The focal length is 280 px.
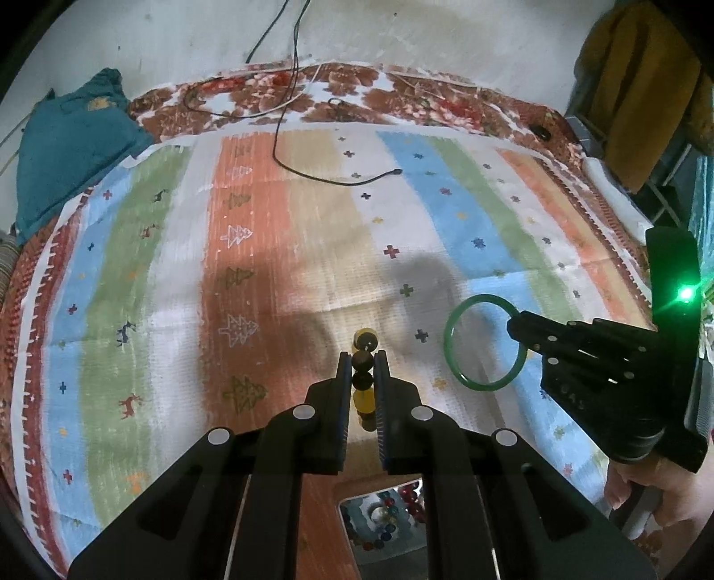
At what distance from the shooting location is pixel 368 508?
18.8 cm

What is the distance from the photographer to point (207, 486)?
0.148 feet

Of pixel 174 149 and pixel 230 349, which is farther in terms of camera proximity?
pixel 174 149

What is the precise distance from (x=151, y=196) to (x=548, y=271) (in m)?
0.675

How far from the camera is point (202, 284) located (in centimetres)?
27.4

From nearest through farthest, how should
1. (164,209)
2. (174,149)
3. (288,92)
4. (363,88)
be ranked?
(164,209) < (174,149) < (288,92) < (363,88)

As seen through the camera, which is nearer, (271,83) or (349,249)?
(349,249)

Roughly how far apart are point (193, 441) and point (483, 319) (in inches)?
13.49

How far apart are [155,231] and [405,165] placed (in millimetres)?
432

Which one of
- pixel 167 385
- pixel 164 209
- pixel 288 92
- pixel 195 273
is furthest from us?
pixel 288 92

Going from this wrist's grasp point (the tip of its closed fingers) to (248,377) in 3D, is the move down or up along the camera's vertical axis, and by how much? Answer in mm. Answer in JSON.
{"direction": "down", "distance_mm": 44}

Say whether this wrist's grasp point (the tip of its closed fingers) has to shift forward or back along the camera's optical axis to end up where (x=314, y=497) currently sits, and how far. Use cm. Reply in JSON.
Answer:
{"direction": "forward", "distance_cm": 5.7}

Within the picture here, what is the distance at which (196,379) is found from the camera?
8.72 inches

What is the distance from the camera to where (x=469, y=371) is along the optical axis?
276 mm

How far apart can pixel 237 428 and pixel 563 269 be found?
0.542 m

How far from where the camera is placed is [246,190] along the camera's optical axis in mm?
362

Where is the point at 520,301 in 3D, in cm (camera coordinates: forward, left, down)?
(34.0, -22.3, 1.0)

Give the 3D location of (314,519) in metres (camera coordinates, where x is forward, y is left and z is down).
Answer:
(0.175, 0.041, 0.195)

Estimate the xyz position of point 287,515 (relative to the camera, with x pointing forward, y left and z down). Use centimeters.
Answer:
(4.0, 1.5, 4.4)

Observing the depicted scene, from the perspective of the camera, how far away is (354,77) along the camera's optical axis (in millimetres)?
610

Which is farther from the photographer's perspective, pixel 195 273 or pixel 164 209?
pixel 164 209

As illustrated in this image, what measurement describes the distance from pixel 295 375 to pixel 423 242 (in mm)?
238

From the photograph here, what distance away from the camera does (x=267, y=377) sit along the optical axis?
0.241 meters

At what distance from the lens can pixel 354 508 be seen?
0.187 meters

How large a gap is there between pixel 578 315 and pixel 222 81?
39.94 inches

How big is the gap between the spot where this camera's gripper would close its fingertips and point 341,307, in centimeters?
16.7

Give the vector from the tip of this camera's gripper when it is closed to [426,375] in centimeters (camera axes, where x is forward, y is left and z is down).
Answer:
(14.0, -6.8, 4.9)
